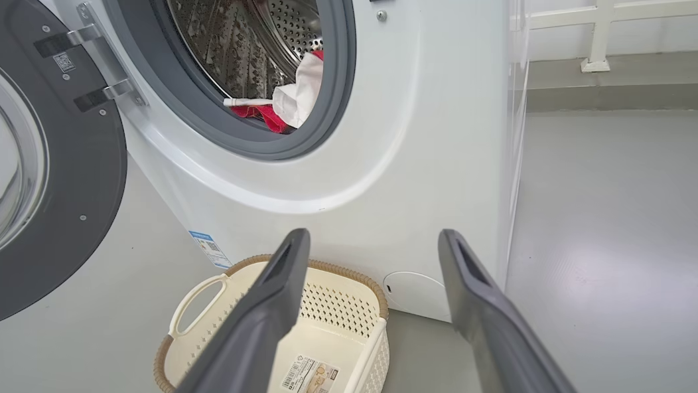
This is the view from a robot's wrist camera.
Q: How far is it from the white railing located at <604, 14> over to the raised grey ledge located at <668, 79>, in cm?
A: Best guess: 21.9 centimeters.
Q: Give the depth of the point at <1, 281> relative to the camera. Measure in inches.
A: 16.0 inches from the camera.
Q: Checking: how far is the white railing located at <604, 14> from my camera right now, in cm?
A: It's 73.9 centimeters away.
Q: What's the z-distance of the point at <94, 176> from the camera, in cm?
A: It's about 44.9 centimeters away.
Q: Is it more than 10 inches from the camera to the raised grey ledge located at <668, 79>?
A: yes
